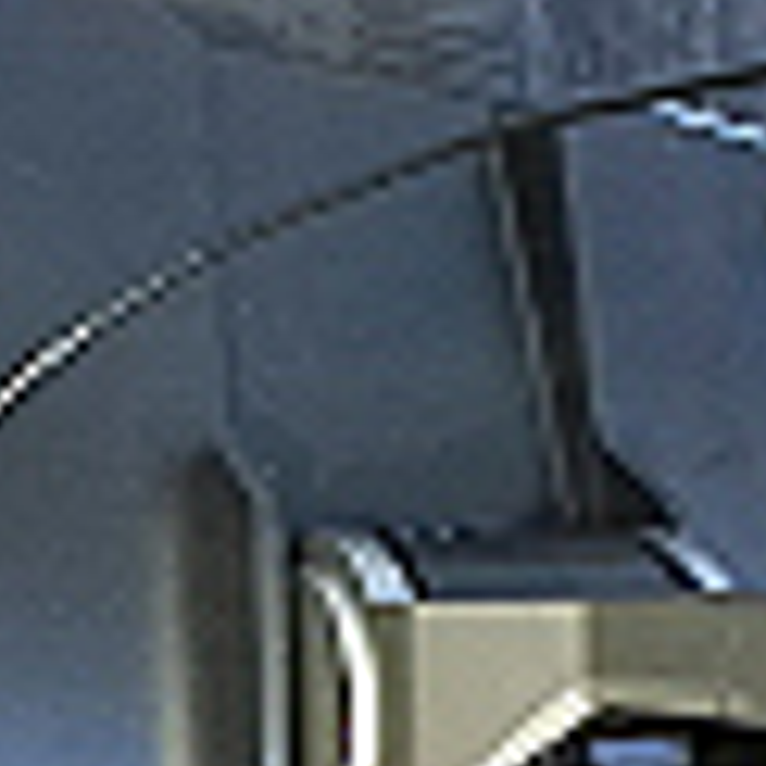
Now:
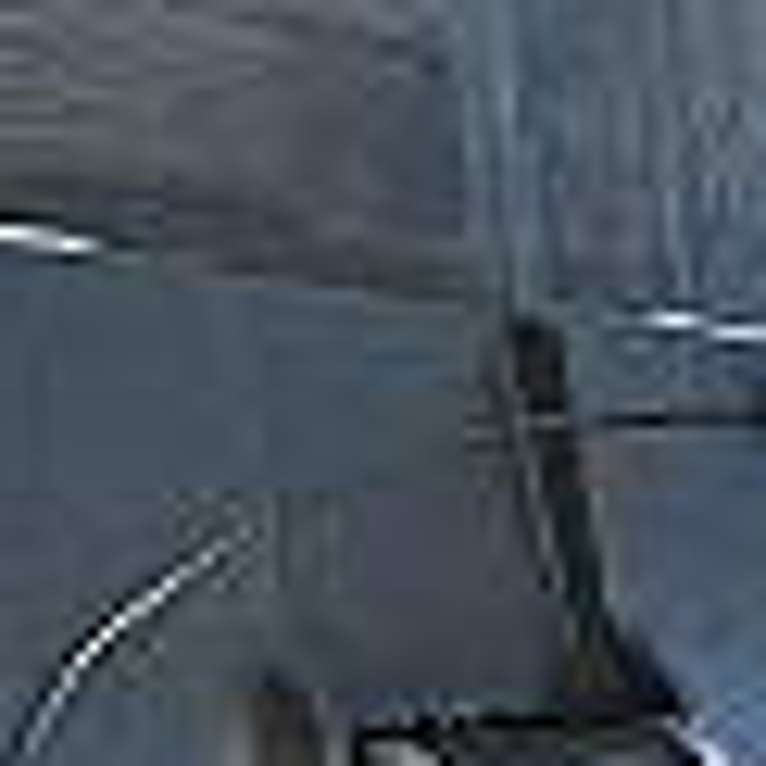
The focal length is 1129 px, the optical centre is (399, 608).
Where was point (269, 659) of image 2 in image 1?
[205, 442]
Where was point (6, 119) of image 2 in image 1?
out of view
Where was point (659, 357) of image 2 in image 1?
[668, 156]
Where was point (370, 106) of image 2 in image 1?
out of view
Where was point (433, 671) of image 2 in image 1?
[397, 479]
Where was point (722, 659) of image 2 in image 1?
[724, 487]
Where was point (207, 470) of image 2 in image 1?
[139, 231]
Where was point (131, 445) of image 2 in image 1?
[51, 195]
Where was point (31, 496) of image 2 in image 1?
out of view
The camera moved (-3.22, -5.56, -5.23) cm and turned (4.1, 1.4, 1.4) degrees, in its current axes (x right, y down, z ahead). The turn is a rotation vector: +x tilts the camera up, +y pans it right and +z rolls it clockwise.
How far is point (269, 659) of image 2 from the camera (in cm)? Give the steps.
Match in image 1: (205, 442)
Lens distortion: small
Corrected for the turn = (205, 442) rotated by (-4.1, -1.4, -1.4) degrees = (175, 528)
Shift in y = 528 - 659 = -131 px
Pixels from centre = 528 - 608 = -80 px
Depth = (focal length * move down - pixels from centre * move ahead) / shift = (1129 * (-5.56) - (-80) * (-5.23)) / (-131) = (-6277.24 - 418.4) / (-131) = -6695.64 / (-131) = 51.1 cm
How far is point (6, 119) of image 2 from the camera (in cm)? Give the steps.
Match in image 1: out of view, so can't triangulate
Depth ~ 76.6 cm
